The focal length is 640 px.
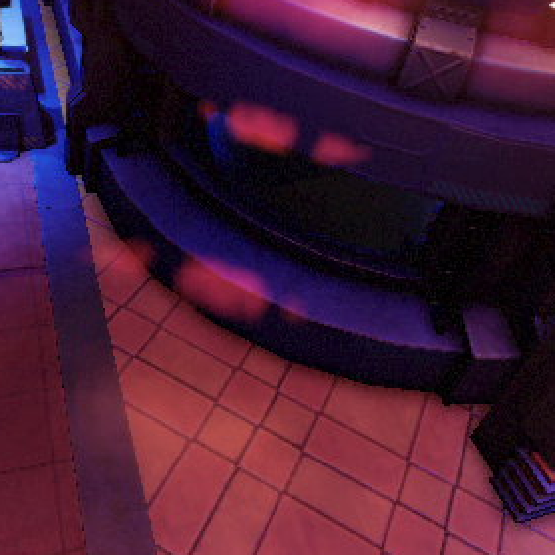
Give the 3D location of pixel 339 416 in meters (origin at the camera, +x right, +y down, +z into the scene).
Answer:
(0.56, 1.26, 6.25)

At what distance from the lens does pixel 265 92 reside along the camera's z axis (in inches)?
188

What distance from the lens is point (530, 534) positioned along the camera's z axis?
5.91m

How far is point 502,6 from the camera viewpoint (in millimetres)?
3576

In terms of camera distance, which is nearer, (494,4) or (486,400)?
(494,4)

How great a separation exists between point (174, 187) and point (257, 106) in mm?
2156

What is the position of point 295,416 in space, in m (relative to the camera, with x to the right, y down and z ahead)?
(0.14, 1.24, 6.13)

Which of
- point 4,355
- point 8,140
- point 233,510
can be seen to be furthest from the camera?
point 8,140

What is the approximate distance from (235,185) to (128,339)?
73.5 inches

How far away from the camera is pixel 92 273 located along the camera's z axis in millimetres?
6690

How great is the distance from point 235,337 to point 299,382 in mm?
785

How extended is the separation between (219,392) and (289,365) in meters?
0.80

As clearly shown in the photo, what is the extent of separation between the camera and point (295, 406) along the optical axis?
20.4ft

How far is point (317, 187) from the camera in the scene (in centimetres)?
600

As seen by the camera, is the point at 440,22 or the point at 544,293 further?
the point at 544,293

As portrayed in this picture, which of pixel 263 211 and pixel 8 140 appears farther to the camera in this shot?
pixel 8 140

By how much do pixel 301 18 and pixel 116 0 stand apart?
2164 mm

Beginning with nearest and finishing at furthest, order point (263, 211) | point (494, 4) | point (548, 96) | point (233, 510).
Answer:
1. point (494, 4)
2. point (548, 96)
3. point (233, 510)
4. point (263, 211)

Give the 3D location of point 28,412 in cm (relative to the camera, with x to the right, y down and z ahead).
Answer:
(-213, 112, 551)

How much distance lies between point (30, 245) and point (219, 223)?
2.10 m

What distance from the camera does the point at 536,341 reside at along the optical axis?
6119 mm

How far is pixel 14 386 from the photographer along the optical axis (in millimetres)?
5632

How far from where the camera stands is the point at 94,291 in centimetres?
653
